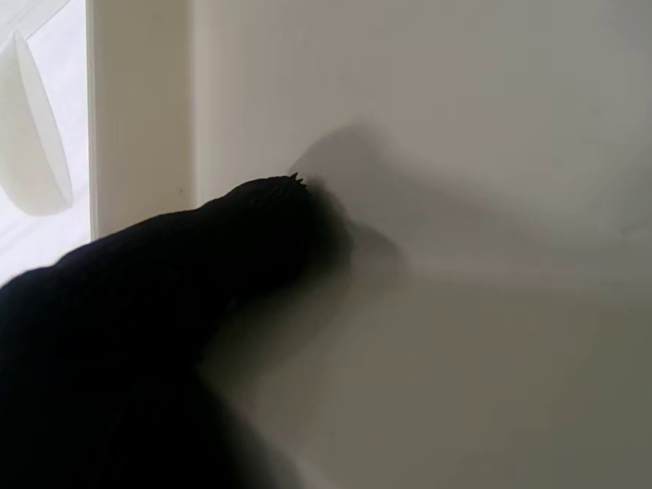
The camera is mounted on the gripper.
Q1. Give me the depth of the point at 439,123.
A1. About 10.2 cm from the camera.

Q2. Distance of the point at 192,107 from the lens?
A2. Roughly 15.7 cm.

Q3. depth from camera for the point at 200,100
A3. Roughly 15.5 cm.

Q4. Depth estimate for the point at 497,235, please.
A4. Approximately 9.7 cm.

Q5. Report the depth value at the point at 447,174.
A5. Roughly 10.2 cm from the viewpoint.

